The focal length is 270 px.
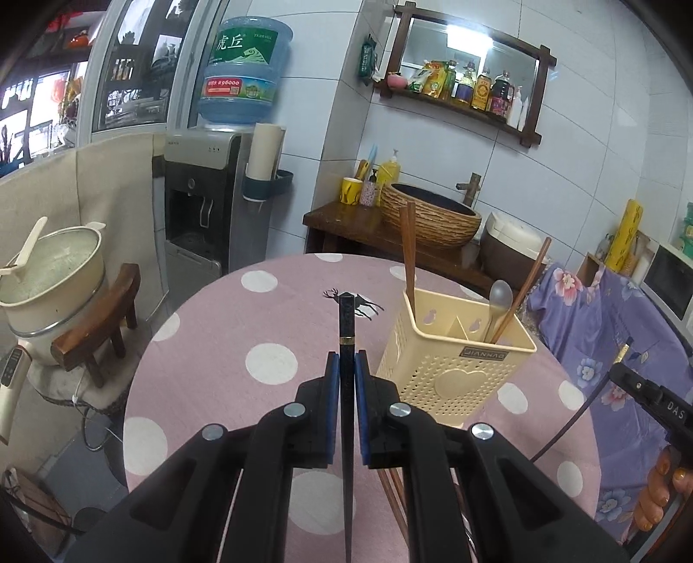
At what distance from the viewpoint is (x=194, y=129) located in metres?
0.641

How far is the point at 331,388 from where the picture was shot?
8.8 centimetres

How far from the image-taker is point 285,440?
6.3 cm

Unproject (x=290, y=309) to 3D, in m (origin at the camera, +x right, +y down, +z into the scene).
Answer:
(-0.093, 0.030, 0.430)

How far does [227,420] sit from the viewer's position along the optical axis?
244mm

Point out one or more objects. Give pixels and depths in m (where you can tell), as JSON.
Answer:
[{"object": "spoon", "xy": [500, 298], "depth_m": 0.262}, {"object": "black chopstick", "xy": [346, 320], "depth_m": 0.113}, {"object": "pink dotted table", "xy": [243, 320], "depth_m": 0.381}, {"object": "stool", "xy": [98, 326]}, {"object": "woven basin", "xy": [428, 221], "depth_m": 0.776}, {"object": "cream utensil holder", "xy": [458, 359], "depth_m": 0.212}]

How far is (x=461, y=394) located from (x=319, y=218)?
0.737 m

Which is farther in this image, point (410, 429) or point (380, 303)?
point (380, 303)

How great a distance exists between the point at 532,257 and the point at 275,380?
75.4cm

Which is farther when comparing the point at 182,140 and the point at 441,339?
the point at 182,140

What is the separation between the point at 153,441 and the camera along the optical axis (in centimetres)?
18.8

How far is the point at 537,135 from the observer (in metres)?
0.783

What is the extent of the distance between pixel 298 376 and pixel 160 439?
0.631ft

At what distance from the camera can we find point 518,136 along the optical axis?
2.718ft

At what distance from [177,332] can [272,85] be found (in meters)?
0.778

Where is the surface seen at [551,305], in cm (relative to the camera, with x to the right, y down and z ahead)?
(66.8, 4.5, 68.2)

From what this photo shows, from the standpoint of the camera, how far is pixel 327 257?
617 millimetres

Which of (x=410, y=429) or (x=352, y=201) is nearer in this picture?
(x=410, y=429)
